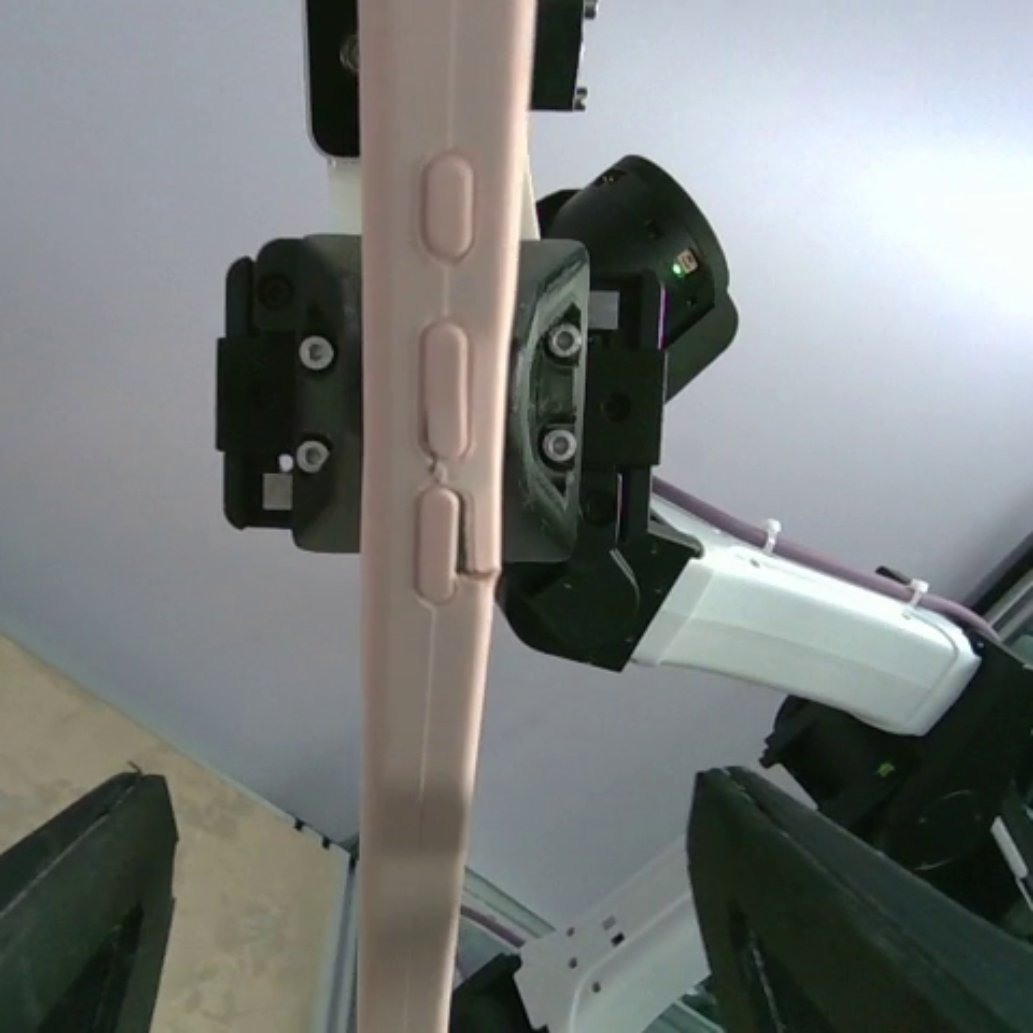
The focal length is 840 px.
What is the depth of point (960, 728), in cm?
38.2
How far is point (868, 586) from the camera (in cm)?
37.9
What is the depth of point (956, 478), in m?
0.711
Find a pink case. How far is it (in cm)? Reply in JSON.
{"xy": [446, 63], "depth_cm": 5.5}
